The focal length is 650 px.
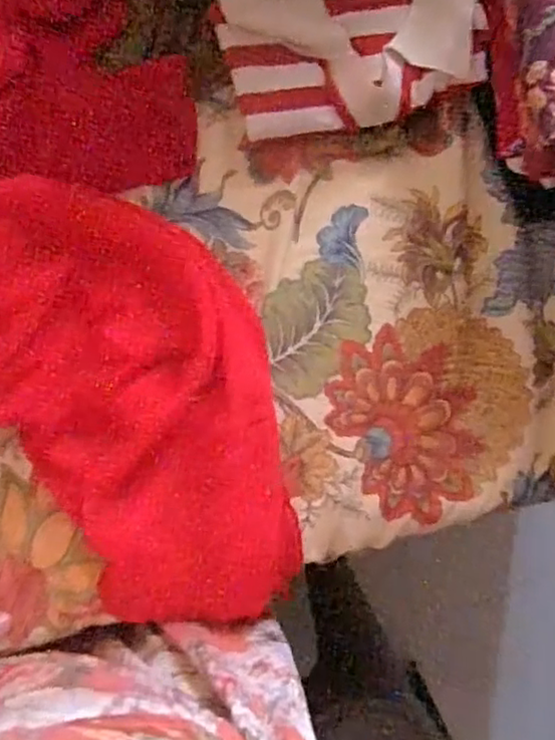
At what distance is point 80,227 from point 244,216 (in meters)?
0.15

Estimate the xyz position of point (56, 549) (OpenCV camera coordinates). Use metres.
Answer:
(-0.196, 0.158, 0.589)

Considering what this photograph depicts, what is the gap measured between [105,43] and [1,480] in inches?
15.33

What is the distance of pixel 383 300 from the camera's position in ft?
1.99

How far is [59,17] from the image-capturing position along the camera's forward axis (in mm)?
520

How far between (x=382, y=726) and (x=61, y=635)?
1.534ft

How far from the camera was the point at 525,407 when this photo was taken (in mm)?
609

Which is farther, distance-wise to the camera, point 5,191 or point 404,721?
point 404,721

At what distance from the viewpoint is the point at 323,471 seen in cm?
60.5

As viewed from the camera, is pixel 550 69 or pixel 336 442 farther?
pixel 336 442

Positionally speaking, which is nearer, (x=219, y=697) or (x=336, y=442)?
(x=219, y=697)

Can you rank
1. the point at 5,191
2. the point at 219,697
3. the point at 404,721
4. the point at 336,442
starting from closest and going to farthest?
1. the point at 219,697
2. the point at 5,191
3. the point at 336,442
4. the point at 404,721

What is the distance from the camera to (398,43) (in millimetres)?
553

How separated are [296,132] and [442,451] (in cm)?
32.2

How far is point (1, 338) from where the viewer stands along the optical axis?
1.831 feet

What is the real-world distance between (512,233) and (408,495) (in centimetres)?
26.1

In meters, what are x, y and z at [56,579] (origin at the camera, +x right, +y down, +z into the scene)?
(-0.195, 0.184, 0.590)

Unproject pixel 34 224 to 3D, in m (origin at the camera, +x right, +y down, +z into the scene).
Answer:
(-0.209, -0.126, 0.554)

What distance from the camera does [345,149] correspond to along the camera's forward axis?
1.929 feet

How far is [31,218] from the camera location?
0.55 m

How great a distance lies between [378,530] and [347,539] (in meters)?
0.03

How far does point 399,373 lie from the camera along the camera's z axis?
23.92 inches

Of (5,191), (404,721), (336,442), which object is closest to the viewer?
(5,191)
